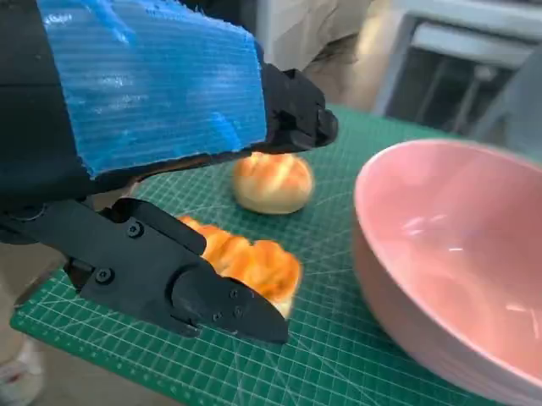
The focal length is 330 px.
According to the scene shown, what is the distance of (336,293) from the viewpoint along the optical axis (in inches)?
10.40

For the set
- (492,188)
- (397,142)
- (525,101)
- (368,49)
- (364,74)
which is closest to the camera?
(492,188)

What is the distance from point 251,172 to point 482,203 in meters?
0.200

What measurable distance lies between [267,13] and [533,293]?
1.526 m

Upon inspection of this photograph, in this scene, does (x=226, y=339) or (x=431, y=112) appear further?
(x=431, y=112)

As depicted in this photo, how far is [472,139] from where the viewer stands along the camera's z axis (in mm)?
1019

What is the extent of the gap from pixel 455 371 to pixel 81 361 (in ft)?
0.719

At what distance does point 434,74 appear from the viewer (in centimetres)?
135.0

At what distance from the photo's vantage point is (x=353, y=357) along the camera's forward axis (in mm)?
228

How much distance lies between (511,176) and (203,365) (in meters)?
0.273

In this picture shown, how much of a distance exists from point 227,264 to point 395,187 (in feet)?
0.501

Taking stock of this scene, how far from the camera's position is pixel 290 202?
12.10 inches

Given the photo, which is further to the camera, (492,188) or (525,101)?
(525,101)

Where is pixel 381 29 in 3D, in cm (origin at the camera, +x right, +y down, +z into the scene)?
(110.0, -173.8, 325.1)

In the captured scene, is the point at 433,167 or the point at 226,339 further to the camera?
the point at 433,167

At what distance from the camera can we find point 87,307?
233mm

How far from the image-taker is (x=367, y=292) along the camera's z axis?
0.198 m

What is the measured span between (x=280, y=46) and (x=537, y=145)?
1.241 meters

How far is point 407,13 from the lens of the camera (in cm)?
101.0

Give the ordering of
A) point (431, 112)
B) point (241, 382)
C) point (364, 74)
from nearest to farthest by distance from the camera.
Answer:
1. point (241, 382)
2. point (431, 112)
3. point (364, 74)

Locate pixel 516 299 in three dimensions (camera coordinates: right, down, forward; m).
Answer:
(0.191, 0.073, 0.256)

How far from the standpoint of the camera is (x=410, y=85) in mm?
1415

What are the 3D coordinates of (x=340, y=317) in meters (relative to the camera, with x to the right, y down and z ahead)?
(0.053, 0.085, 0.249)
